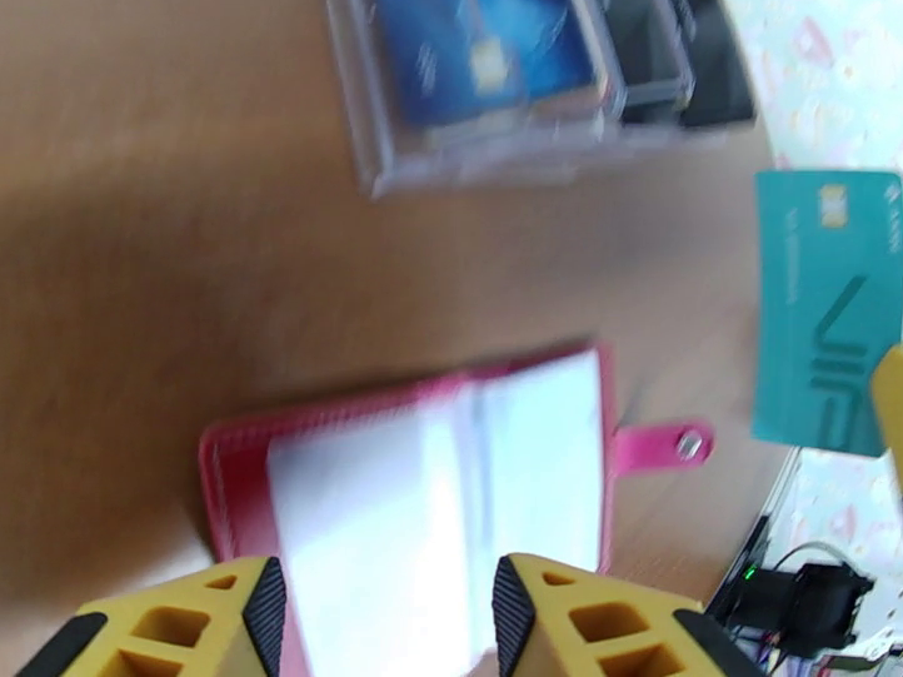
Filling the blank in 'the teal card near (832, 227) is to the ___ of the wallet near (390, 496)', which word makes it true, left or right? right
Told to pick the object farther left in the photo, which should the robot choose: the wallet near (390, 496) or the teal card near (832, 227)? the wallet
